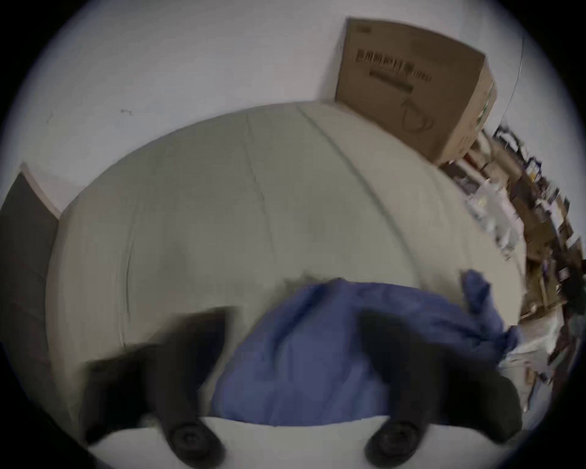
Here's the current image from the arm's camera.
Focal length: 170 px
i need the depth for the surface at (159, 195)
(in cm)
Estimated at 28.6cm.
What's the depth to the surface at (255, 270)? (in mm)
Its depth is about 220mm.
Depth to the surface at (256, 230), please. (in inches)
Maybe 9.9in.
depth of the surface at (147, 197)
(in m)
The surface at (147, 197) sits about 0.284m away.
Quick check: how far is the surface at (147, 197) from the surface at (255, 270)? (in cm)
That's roughly 30.2cm.
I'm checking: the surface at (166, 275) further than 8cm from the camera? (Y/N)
Y
